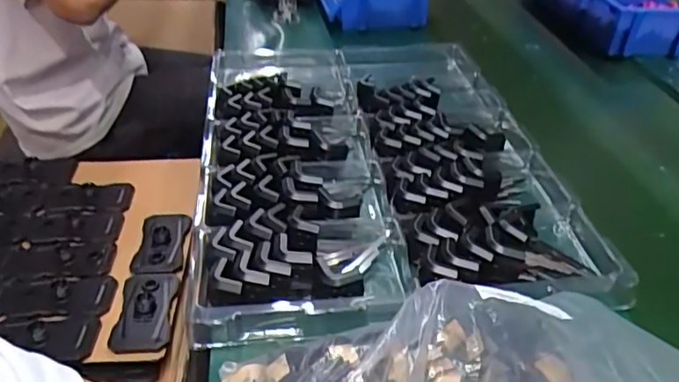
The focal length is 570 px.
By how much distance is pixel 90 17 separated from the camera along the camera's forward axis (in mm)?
774

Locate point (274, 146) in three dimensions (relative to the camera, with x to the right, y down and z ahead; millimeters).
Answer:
(-66, -45, 587)

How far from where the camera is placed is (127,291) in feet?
2.06

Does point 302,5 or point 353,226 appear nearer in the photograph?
point 353,226

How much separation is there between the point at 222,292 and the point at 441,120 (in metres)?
0.32

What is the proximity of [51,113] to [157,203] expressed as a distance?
374 mm

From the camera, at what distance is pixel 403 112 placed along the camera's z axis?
66.1 centimetres

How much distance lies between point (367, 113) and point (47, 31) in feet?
1.91

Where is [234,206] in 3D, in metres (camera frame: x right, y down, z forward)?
(-0.094, 0.014, 0.516)

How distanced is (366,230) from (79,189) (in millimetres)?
444

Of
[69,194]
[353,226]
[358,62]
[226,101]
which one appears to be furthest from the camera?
[358,62]

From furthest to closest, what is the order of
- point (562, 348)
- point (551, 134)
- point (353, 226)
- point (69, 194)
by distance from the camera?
point (551, 134) → point (69, 194) → point (353, 226) → point (562, 348)

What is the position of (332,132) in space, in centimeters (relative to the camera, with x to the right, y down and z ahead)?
(-0.8, -7.0, 69.0)

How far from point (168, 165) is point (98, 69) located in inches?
12.68

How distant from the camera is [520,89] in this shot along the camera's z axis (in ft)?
3.16

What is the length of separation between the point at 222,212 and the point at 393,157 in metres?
0.19

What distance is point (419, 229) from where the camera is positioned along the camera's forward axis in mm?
503

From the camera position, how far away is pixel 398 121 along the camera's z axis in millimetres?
648

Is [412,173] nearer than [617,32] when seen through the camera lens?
Yes

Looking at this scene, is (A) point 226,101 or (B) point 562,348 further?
(A) point 226,101

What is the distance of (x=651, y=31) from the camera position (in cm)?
91.0

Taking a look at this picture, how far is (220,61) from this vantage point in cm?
78.9

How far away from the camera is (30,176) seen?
798 mm
